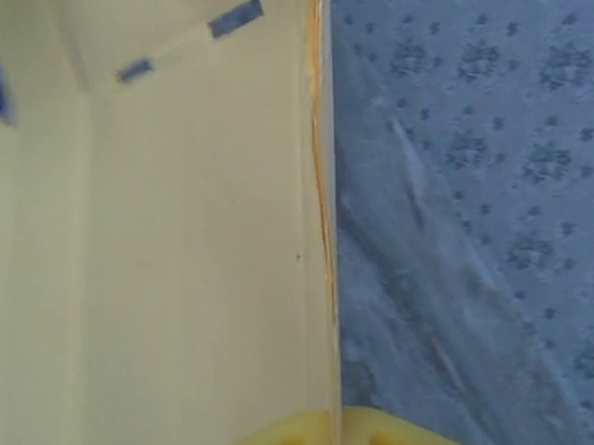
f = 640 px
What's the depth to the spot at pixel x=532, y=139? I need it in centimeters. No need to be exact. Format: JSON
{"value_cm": 57}
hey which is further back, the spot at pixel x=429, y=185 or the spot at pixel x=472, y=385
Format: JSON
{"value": "spot at pixel x=429, y=185"}
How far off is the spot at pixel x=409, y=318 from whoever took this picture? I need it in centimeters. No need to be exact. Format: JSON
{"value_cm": 53}
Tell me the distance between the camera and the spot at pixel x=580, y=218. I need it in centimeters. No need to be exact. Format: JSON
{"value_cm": 55}
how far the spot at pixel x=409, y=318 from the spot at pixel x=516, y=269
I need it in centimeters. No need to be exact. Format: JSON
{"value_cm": 15}
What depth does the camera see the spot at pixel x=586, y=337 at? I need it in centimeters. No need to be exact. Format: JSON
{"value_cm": 57}
